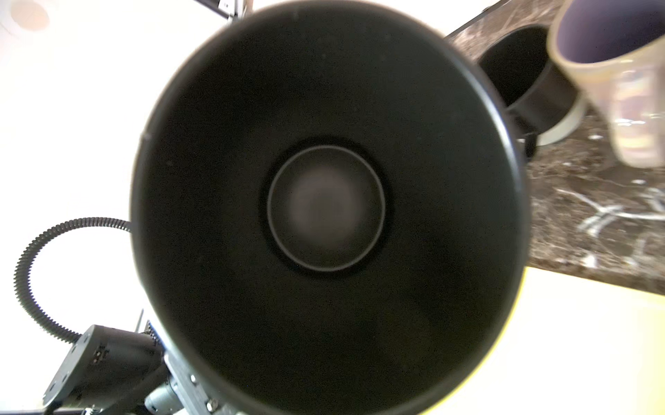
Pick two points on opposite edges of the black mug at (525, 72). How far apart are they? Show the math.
Actual size ≈ 12.3 cm
Edge pixels: (506, 34), (560, 138)
Size in the image = √((560 − 506)² + (138 − 34)²) = 117 px
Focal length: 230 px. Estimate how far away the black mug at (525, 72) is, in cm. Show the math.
Depth = focal length × actual size / size in the image = 230 × 12.3 / 117 = 24.2 cm
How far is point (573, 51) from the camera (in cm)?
19.3
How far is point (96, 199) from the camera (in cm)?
55.2
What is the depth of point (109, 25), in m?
0.541
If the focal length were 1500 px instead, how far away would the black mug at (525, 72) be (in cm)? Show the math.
Depth = focal length × actual size / size in the image = 1500 × 12.3 / 117 = 157.7 cm
